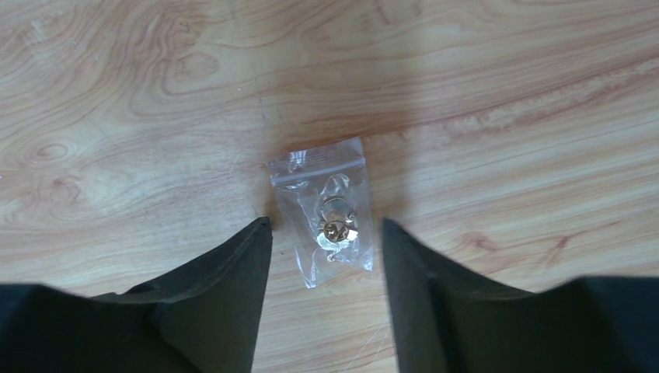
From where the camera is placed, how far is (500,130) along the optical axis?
0.13 m

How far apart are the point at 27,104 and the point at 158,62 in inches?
2.21

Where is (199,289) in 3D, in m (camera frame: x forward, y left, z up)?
(0.071, 0.027, -0.022)

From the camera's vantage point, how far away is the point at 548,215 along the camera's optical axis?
15.1cm

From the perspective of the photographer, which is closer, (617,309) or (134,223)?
(617,309)

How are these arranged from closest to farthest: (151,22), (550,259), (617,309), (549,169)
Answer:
(617,309)
(151,22)
(549,169)
(550,259)

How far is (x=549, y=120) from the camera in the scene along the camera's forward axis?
13.2cm

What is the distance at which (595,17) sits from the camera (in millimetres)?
117

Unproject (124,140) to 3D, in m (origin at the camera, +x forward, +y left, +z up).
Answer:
(0.135, 0.082, 0.018)

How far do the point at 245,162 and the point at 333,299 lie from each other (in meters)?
0.08

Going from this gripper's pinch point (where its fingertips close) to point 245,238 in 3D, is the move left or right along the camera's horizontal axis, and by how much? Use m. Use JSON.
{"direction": "left", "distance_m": 0.021}

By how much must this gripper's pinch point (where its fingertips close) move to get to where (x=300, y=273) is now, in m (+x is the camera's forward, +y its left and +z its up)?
(0.014, 0.007, -0.025)

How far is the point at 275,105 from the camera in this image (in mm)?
129

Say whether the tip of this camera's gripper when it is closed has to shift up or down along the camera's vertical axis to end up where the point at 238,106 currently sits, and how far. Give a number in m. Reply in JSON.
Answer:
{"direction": "up", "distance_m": 0.048}

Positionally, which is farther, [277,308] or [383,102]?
[277,308]

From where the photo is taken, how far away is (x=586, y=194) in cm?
14.7

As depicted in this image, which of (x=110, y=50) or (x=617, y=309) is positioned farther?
(x=110, y=50)

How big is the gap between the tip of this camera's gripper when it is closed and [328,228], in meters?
0.007

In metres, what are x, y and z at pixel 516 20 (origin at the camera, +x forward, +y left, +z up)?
(0.117, -0.067, 0.058)

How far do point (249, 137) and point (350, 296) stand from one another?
95 mm

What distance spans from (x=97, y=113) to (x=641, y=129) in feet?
0.71

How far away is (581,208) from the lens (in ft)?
0.49

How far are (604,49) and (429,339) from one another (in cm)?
12.5

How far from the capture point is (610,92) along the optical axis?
0.419 feet

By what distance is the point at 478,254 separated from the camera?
16.0cm

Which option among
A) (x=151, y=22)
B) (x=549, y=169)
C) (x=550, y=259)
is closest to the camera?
(x=151, y=22)

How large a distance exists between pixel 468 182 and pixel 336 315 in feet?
0.31
